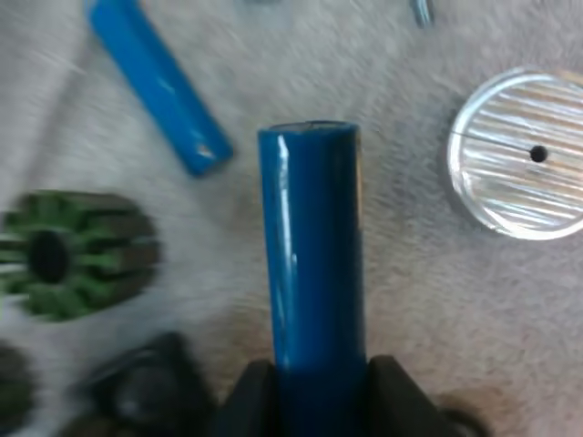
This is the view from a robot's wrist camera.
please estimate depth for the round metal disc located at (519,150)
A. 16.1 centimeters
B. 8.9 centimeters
A. 16.1 centimeters
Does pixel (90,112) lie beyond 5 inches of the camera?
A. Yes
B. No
A. Yes
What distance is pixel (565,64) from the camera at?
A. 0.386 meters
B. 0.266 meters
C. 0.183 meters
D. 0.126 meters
C. 0.183 meters
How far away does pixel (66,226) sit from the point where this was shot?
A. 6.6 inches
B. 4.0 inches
A. 6.6 inches
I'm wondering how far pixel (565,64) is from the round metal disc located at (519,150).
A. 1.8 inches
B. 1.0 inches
A. 1.8 inches
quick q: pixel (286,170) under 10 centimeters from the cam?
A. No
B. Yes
B. Yes
